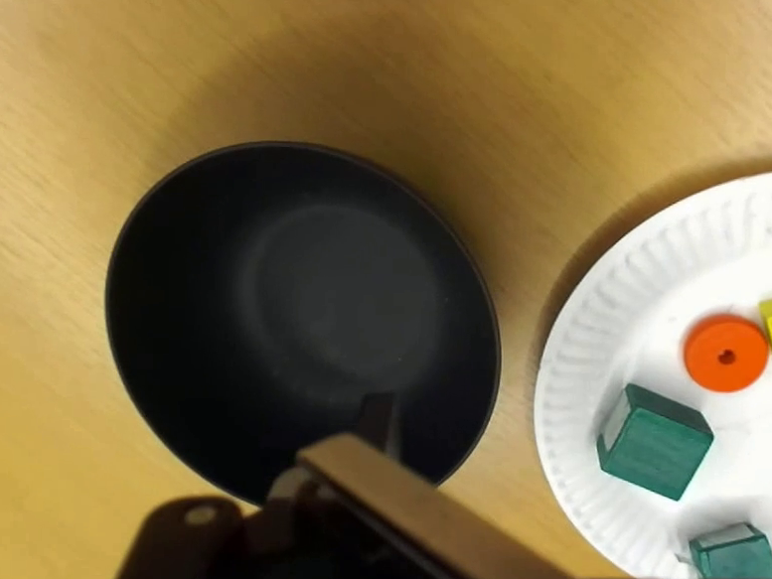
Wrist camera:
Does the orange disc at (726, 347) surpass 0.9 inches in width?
yes

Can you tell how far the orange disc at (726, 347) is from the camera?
335 millimeters

